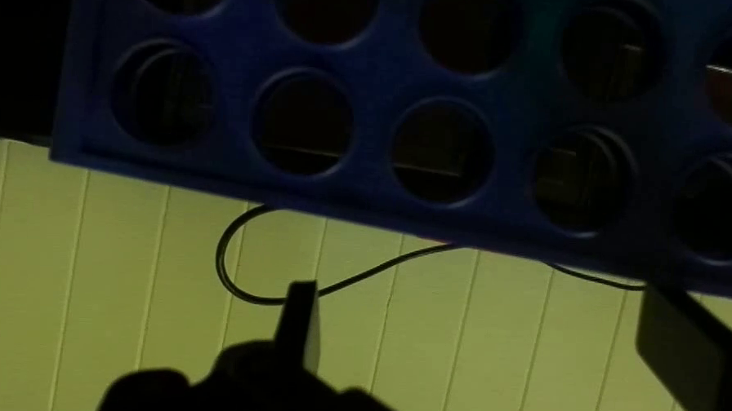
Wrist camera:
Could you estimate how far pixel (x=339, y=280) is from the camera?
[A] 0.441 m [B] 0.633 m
B
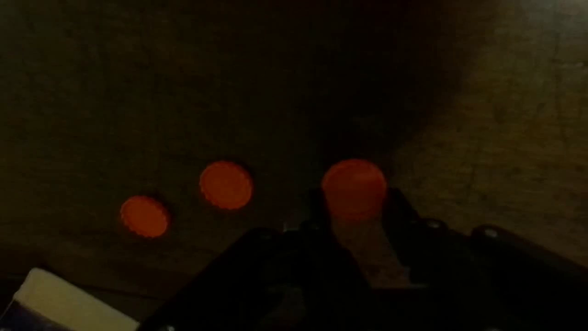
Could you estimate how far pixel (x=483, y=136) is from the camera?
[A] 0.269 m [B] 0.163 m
B
